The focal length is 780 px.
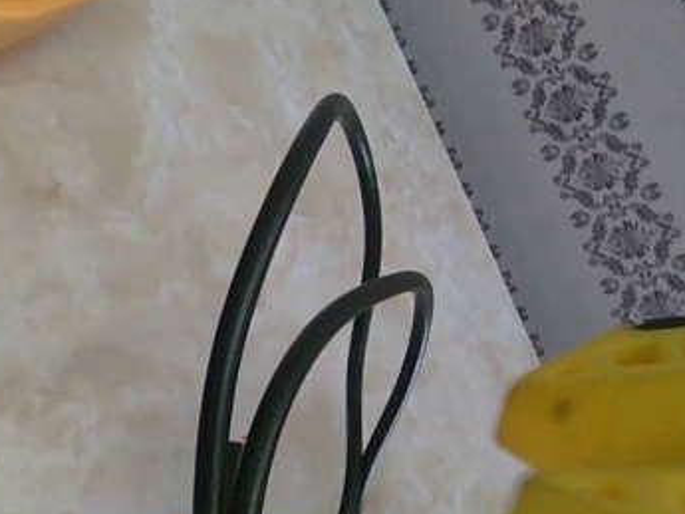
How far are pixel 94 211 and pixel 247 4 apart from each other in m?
0.206

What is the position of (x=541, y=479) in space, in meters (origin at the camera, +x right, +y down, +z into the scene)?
(0.032, 0.036, 0.132)

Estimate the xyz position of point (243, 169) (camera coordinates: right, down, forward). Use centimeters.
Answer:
(-5.2, -4.5, 40.5)

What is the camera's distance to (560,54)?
2.165ft

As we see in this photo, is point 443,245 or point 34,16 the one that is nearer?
point 34,16

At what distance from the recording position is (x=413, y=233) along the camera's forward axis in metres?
0.532

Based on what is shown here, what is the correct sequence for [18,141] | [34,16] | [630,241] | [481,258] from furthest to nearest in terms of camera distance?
[630,241] > [481,258] > [18,141] > [34,16]

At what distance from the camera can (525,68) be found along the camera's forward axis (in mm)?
675

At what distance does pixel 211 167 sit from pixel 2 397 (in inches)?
6.73

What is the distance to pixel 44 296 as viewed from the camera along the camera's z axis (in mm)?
278

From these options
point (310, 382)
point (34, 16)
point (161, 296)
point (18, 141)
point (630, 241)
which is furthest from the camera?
point (630, 241)

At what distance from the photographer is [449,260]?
22.17 inches

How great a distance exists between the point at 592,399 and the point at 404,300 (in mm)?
327

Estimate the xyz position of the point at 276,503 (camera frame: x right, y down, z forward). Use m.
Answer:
(-0.029, 0.108, 0.340)

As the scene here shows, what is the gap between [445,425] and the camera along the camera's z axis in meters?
0.479

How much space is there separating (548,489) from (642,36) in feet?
1.877

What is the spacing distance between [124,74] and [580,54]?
418 mm

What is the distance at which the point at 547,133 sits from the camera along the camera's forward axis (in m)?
0.677

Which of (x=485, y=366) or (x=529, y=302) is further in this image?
(x=529, y=302)

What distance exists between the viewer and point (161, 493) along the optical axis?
291 millimetres

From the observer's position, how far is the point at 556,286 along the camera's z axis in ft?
2.292

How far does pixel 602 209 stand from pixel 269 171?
0.347 metres

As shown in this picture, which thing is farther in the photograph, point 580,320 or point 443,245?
point 580,320
